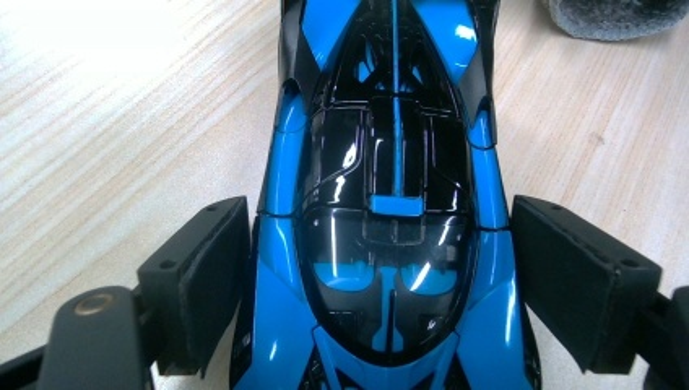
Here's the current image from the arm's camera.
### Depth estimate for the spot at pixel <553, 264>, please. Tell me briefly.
About 73 mm.

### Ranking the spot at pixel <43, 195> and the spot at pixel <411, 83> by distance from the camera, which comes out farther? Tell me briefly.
I'd go with the spot at pixel <43, 195>.

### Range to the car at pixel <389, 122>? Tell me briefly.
The camera is 78 mm from the car at pixel <389, 122>.

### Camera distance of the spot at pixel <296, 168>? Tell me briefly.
81 mm, roughly.

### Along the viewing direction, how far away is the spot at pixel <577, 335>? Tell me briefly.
The spot at pixel <577, 335> sits about 66 mm away.

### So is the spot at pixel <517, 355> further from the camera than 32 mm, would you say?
yes

